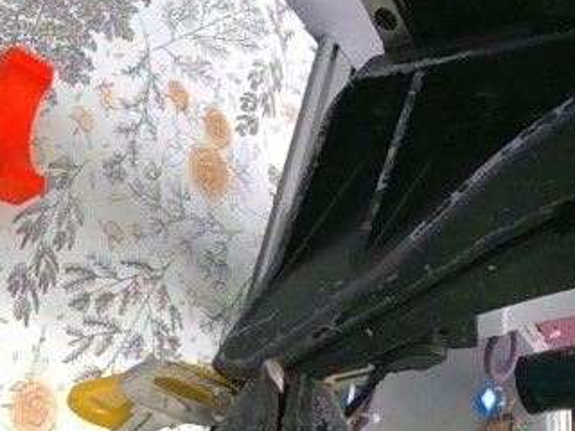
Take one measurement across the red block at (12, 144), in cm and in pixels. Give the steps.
Real span ≈ 8.0 cm
Opposite edges: (9, 201), (19, 49)
Apparent span = sqrt((19 - 9)^2 + (201 - 49)^2) = 152 px
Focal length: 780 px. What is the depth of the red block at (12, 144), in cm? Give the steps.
Distance = focal length * real span / apparent span = 780 * 8.0 / 152 = 41.1 cm
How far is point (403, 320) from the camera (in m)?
0.155
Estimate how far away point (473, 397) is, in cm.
78.5
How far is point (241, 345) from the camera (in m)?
0.161
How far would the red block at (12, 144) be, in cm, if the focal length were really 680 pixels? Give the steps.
Distance = focal length * real span / apparent span = 680 * 8.0 / 152 = 35.8 cm
